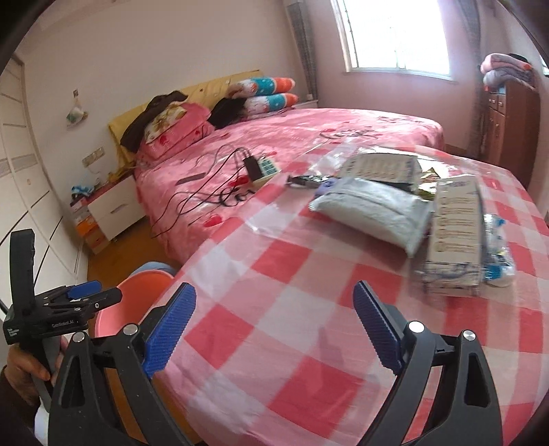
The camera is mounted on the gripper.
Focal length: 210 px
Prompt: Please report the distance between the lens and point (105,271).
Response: Approx. 47.8 inches.

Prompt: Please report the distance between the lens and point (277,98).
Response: Approx. 75.4 inches.

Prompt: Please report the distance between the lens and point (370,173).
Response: Approx. 11.2 inches.

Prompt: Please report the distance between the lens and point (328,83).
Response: Approx. 94.5 inches.

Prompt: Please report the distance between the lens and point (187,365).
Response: Approx. 6.1 inches.

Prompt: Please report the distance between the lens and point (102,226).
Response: Approx. 53.7 inches.

